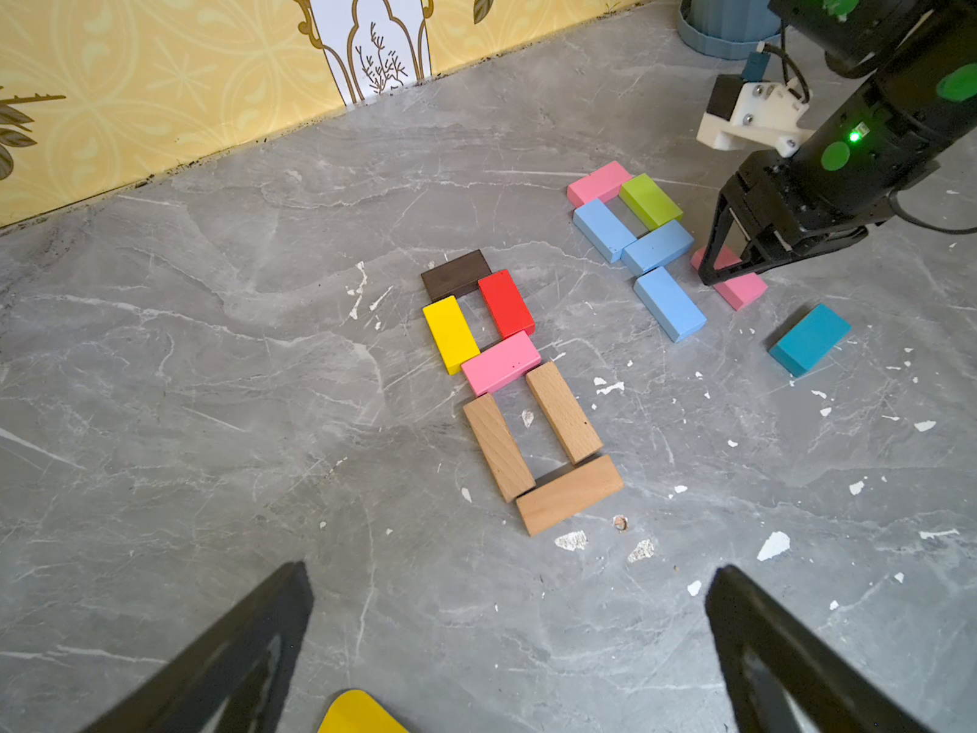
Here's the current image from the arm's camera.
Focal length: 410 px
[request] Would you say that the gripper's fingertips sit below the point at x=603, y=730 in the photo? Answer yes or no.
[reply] no
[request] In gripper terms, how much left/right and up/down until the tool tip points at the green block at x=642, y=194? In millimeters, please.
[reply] 136 millimetres right and 37 millimetres up
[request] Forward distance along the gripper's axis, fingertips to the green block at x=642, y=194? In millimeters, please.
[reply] approximately 356 millimetres
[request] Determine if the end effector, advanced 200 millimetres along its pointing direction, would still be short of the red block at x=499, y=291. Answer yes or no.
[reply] yes
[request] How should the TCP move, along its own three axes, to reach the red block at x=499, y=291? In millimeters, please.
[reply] 1 millimetre left, 29 millimetres down and 281 millimetres forward
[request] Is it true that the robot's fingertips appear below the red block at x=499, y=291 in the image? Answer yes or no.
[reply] yes
